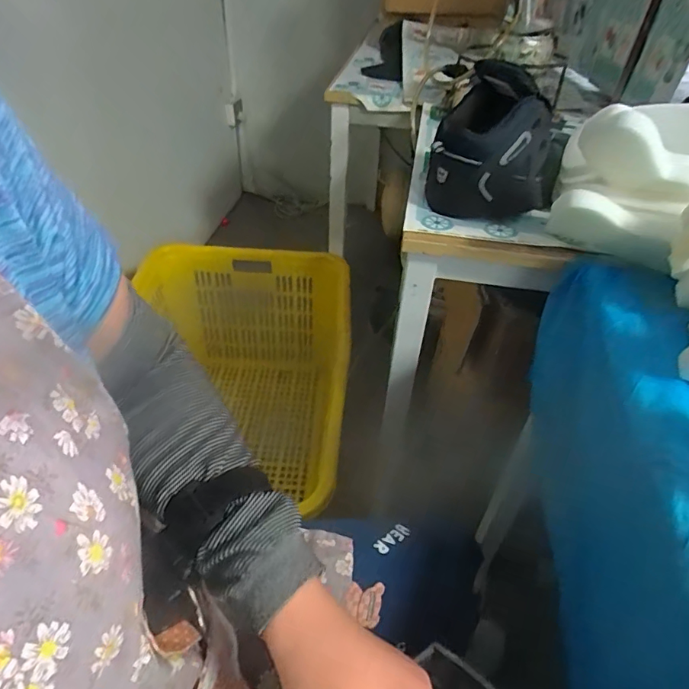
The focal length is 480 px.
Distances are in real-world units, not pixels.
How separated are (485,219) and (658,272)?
21.1 cm

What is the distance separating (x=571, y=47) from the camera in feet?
4.674

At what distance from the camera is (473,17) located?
131.6 centimetres

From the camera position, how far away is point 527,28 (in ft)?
2.790

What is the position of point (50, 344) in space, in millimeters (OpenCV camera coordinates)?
(-132, 0, 217)

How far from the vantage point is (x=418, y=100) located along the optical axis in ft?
3.310

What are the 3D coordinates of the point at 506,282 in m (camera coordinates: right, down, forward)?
(0.216, -0.083, 0.643)

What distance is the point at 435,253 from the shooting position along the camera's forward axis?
0.613 metres

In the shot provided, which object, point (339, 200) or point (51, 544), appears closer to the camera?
point (51, 544)

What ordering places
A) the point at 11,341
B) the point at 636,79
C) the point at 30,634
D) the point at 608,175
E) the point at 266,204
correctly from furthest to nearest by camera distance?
1. the point at 266,204
2. the point at 636,79
3. the point at 608,175
4. the point at 11,341
5. the point at 30,634

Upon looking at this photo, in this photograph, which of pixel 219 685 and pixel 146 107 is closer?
pixel 219 685

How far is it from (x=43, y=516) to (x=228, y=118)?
2.164 metres

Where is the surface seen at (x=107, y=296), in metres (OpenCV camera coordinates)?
(-0.142, -0.028, 0.288)

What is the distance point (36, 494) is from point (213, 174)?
2.214 m

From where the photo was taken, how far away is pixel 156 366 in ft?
1.179

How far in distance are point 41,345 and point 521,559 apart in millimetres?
1008

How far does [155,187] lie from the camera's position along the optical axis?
2.209 meters

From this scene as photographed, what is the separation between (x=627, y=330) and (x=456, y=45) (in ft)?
3.293

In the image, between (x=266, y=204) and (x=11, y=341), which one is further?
(x=266, y=204)

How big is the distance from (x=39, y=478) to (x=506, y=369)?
0.777 m

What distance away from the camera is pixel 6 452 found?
181mm

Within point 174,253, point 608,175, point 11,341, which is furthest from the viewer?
point 174,253

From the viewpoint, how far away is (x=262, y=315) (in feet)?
4.904
